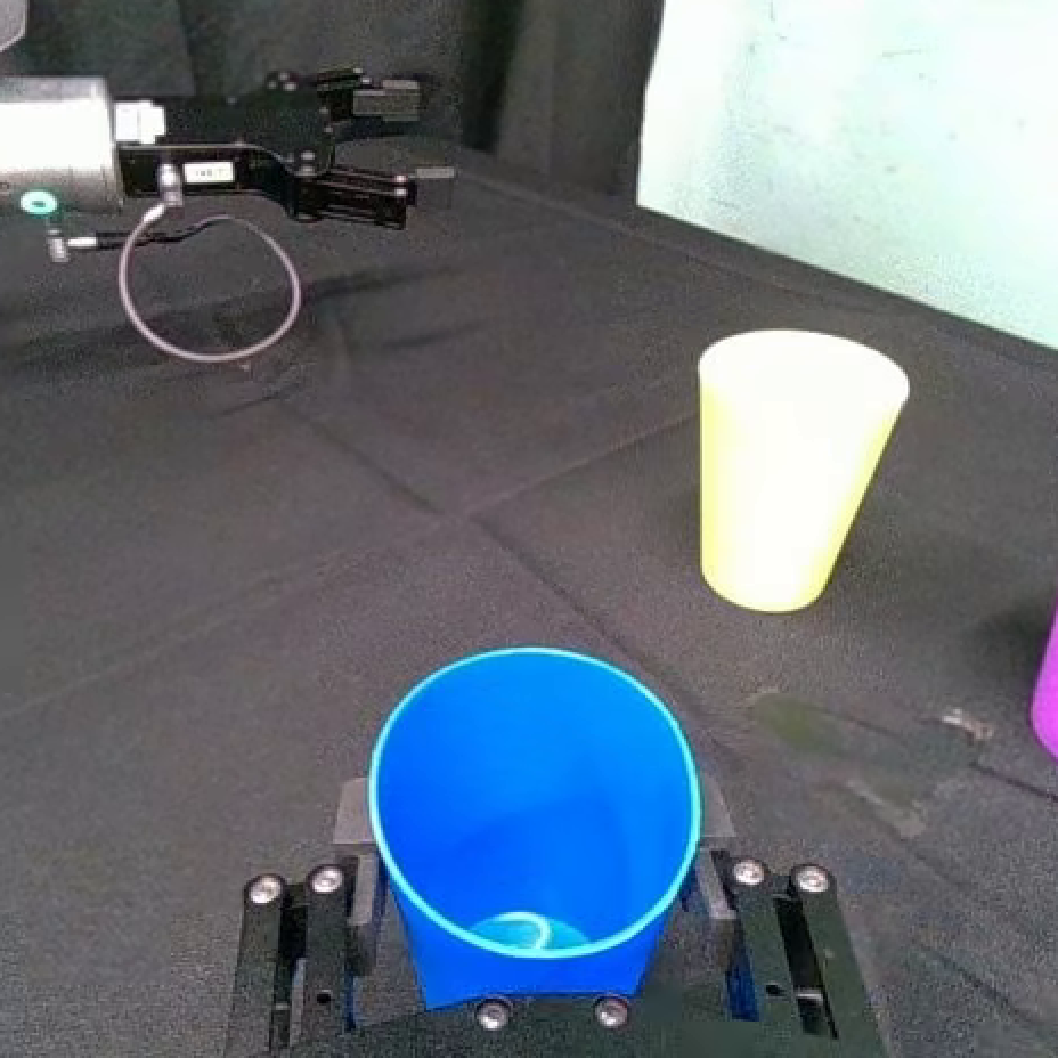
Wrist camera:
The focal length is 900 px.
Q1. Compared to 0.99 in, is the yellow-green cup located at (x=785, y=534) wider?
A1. Yes

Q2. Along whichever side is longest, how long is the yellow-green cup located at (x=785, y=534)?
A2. 3.7 in

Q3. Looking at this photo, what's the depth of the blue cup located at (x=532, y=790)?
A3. 7.5 in

